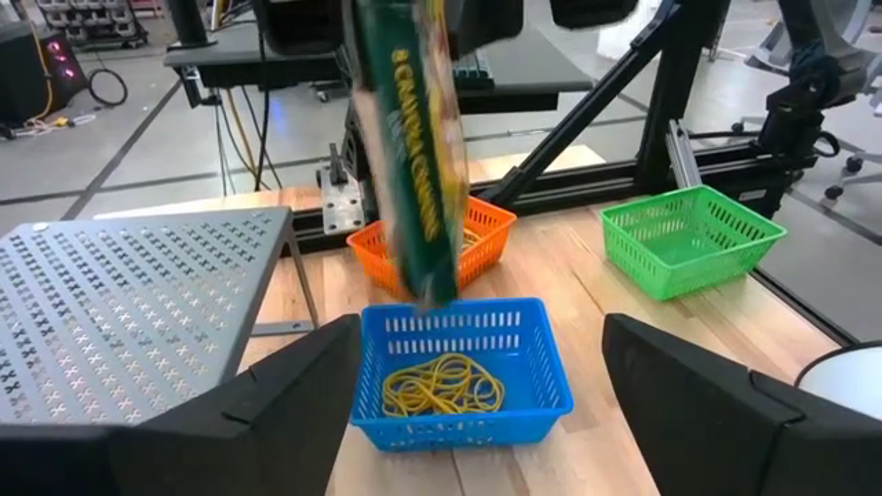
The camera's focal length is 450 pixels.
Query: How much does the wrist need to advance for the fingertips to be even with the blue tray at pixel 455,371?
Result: 22.4 cm more.
